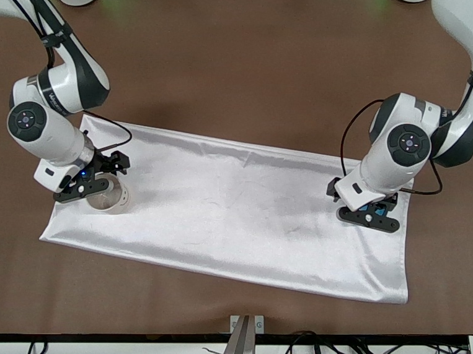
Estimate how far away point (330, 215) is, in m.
1.030
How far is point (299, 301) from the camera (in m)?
0.971
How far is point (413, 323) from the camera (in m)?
0.948
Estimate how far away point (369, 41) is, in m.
1.210
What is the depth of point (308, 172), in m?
1.066
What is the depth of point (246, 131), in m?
1.124
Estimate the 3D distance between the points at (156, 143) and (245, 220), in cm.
31.6
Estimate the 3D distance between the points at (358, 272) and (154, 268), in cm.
49.5
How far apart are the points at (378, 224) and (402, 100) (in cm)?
24.3
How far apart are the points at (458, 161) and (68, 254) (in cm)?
90.2
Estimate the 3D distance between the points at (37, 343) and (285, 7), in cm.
111.0
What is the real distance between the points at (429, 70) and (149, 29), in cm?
83.4
